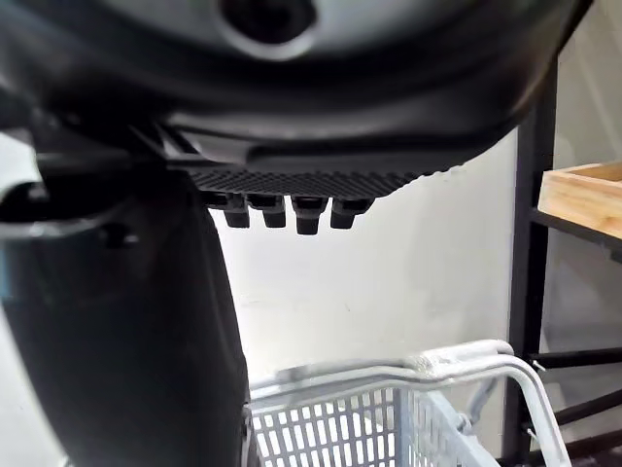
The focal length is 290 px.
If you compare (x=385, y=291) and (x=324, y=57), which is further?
(x=385, y=291)

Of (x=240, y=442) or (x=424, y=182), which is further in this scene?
(x=424, y=182)

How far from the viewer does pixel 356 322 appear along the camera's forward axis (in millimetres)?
630

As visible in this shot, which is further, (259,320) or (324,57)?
(259,320)

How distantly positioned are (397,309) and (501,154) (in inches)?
14.28

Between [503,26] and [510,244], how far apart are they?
2.174 ft

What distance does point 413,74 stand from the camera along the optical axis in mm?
46

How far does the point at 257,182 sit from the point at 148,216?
0.03 meters

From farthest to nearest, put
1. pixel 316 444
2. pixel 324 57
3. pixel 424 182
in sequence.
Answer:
pixel 424 182 → pixel 316 444 → pixel 324 57

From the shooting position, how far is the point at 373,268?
60.0 centimetres

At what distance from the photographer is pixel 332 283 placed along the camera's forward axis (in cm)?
60.6

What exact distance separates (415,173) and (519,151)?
2.013 feet

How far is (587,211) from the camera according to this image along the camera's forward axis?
514 millimetres

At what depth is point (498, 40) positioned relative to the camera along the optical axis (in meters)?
0.04

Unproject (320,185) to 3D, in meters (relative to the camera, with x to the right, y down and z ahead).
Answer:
(0.001, -0.014, 0.076)

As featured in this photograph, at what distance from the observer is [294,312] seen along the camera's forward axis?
62.1cm

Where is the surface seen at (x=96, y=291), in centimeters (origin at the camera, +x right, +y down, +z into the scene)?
(-3.5, 0.9, 4.6)

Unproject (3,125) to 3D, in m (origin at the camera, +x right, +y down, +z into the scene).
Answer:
(-0.050, -0.018, 0.046)

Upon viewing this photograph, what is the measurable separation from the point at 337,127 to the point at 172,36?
0.03 m

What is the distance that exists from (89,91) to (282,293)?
22.91 inches

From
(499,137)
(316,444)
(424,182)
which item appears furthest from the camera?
(424,182)

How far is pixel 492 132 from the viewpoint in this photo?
59mm

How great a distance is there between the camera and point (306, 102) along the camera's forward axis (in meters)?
0.05
